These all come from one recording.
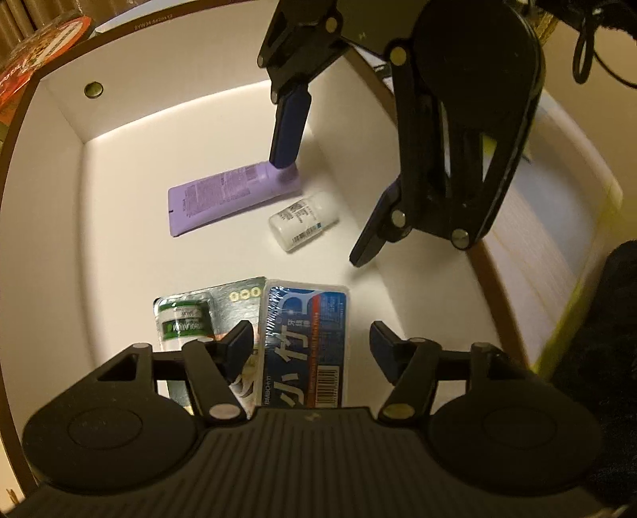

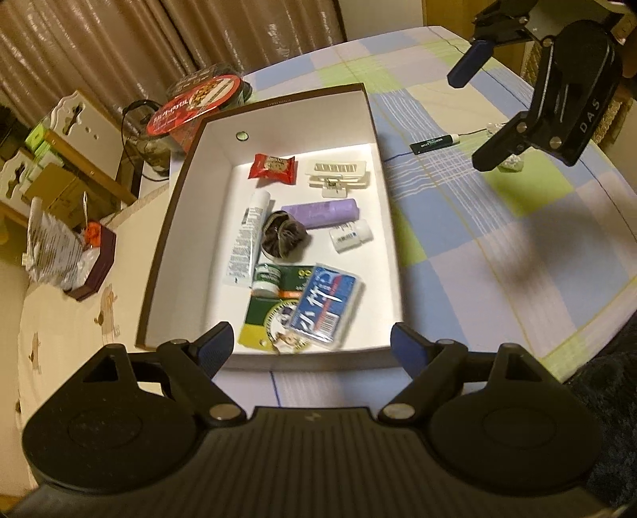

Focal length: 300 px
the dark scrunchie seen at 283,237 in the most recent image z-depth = 35 cm
